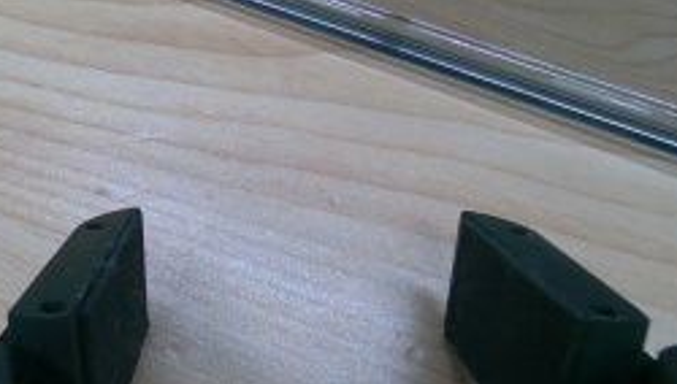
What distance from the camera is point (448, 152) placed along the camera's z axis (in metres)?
0.132

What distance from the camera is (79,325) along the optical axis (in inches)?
2.36

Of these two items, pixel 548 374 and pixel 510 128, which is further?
pixel 510 128

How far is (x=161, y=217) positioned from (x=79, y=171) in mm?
21

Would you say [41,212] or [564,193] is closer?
[41,212]

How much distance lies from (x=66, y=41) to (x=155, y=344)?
0.266 feet

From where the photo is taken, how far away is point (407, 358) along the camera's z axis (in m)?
0.105

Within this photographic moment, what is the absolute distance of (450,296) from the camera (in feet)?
0.357

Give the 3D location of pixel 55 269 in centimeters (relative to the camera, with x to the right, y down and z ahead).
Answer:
(-3.6, 1.0, 6.9)

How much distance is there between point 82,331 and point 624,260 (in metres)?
0.104

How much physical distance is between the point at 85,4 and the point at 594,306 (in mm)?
133

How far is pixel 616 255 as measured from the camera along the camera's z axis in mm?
123

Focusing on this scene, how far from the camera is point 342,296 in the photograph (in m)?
0.110

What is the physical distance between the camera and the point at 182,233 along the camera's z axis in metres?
0.112

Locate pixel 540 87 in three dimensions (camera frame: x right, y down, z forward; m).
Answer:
(0.046, -0.024, 0.146)

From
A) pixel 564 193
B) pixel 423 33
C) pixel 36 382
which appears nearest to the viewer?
pixel 36 382

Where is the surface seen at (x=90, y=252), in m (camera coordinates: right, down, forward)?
(-0.033, 0.008, 0.073)

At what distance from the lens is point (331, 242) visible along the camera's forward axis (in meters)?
0.116

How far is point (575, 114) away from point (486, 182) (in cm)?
3.0

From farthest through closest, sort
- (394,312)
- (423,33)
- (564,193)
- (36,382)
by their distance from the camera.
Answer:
1. (423,33)
2. (564,193)
3. (394,312)
4. (36,382)

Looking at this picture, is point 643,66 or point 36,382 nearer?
point 36,382

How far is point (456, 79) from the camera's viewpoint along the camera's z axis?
0.145 meters
